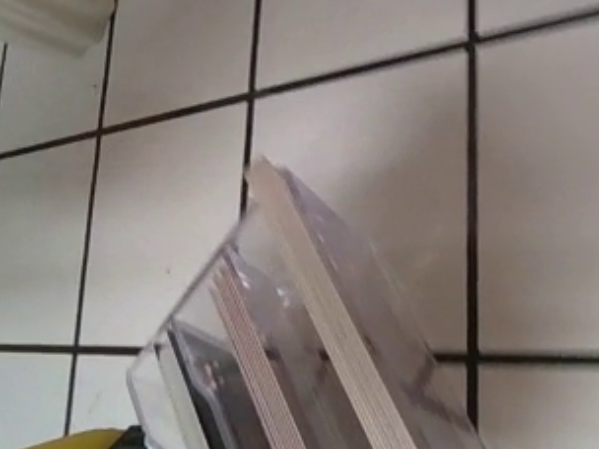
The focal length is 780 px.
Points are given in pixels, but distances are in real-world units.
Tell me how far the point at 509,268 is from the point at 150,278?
0.539 ft

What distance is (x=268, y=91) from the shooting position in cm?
30.6

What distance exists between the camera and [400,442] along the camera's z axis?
15.4 cm

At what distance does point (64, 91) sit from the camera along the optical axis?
40.3cm

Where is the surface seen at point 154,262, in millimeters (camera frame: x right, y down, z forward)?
(-59, 16, 334)

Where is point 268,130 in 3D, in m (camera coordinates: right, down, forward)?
(-0.011, -0.036, 0.302)

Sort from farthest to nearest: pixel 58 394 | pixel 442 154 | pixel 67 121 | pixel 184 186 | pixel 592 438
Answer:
pixel 67 121 > pixel 58 394 > pixel 184 186 > pixel 442 154 > pixel 592 438

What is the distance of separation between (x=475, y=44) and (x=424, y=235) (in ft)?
0.21

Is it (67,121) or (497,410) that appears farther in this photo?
(67,121)

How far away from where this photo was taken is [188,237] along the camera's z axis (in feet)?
1.06

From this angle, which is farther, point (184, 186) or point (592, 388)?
point (184, 186)

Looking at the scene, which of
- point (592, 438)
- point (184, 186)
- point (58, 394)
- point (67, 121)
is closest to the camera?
point (592, 438)

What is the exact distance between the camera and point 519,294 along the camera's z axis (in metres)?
0.22

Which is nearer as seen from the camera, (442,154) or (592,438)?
(592,438)

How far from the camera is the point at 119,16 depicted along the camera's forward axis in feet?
1.26

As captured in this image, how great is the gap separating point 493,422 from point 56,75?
11.56 inches

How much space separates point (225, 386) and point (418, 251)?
78 mm

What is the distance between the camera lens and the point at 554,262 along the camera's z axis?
0.708 feet

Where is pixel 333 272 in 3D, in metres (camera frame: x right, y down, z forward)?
(0.008, 0.011, 0.180)

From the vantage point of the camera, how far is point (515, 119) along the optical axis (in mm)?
231

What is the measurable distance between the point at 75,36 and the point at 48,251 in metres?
0.10

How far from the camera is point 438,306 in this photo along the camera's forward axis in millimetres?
239

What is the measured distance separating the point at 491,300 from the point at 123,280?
0.580 feet
